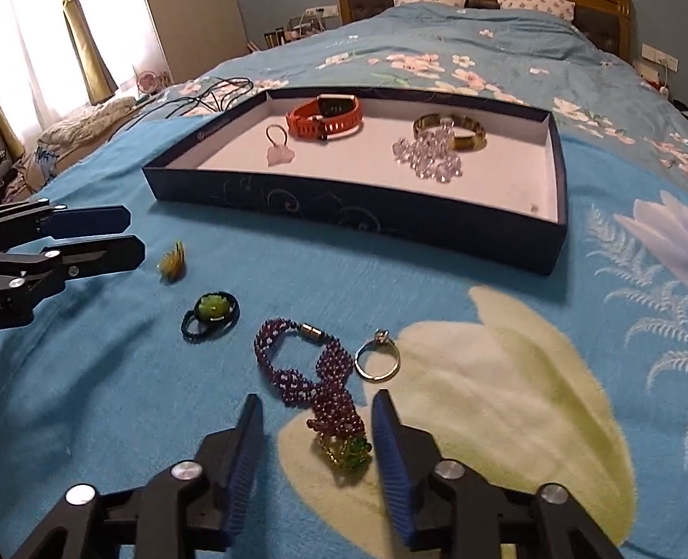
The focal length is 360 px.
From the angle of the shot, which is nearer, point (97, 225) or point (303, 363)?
point (303, 363)

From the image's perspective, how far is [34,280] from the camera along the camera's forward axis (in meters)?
0.111

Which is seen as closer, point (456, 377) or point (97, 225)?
point (456, 377)

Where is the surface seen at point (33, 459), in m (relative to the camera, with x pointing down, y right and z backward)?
(0.087, -0.157, -0.114)

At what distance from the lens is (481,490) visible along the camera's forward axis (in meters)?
0.066

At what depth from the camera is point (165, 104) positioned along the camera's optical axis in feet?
2.899

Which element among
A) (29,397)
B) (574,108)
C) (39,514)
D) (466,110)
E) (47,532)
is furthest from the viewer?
(574,108)

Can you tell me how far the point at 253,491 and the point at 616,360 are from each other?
6.27 inches

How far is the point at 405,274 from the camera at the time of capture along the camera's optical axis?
0.175m

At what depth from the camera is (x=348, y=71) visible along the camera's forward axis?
2.013 ft

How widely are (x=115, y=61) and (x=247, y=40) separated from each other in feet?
3.581

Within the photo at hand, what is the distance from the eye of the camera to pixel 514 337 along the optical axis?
140 millimetres

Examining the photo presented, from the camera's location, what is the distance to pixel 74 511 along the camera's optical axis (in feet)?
0.156

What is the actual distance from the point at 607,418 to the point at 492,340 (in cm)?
6.1

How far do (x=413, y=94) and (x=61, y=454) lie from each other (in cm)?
37.4

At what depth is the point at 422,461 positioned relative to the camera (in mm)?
79

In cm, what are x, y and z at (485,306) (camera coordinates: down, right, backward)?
(1.1, 6.4, -15.5)
